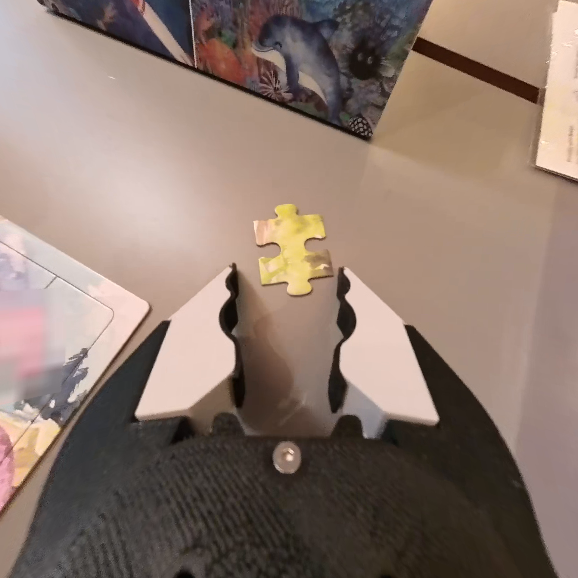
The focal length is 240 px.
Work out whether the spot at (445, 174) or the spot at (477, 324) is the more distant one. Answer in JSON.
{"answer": "spot at (445, 174)"}
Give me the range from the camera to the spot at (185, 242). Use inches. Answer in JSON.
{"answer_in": 6.2}
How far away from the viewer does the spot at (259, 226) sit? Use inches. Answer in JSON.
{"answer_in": 6.4}
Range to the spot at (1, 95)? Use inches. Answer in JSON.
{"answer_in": 7.2}
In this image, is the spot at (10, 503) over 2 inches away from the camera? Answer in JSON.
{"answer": true}
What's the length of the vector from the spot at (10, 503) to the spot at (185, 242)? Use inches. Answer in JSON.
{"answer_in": 6.1}
